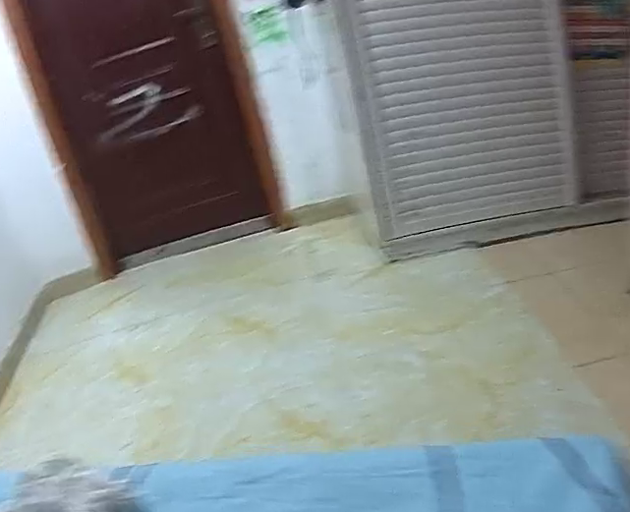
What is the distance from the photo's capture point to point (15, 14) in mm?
2180

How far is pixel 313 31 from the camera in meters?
2.20

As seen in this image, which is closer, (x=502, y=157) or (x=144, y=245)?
(x=502, y=157)

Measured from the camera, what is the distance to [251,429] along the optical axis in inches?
59.11

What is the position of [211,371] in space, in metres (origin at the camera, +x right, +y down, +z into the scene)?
(-0.312, 0.346, 1.783)

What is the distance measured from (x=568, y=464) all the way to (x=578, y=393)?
4.197 feet

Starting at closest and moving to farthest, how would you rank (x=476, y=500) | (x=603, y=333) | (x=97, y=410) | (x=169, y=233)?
(x=476, y=500)
(x=603, y=333)
(x=97, y=410)
(x=169, y=233)

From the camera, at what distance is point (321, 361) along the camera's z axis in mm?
1715

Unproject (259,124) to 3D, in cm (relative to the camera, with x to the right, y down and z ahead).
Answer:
(-22.5, -57.0, 253.5)

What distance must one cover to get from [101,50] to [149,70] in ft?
0.75

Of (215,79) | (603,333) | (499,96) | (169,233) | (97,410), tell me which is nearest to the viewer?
(603,333)

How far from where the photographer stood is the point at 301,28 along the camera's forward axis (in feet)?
7.90

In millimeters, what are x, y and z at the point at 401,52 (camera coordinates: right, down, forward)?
(281, -690, 1922)

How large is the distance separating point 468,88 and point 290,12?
84.0 centimetres

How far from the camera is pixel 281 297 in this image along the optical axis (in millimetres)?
2136

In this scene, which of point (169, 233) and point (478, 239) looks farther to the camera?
point (169, 233)

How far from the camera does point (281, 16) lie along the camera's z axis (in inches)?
93.80

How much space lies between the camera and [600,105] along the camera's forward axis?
2109 millimetres

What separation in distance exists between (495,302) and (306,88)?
4.084 ft

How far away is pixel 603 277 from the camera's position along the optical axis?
6.078 feet

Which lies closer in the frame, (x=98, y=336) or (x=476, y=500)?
(x=476, y=500)

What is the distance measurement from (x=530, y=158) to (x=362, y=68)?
695 mm

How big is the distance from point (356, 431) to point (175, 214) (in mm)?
1594
